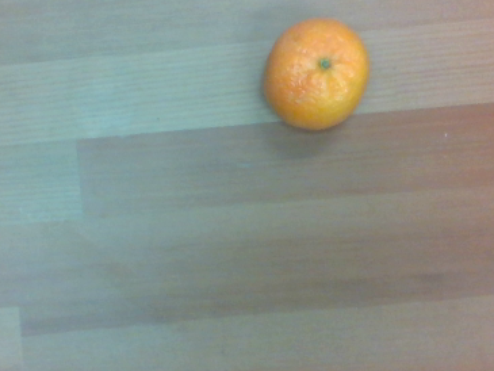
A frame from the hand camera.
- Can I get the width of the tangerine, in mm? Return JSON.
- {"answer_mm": 50}
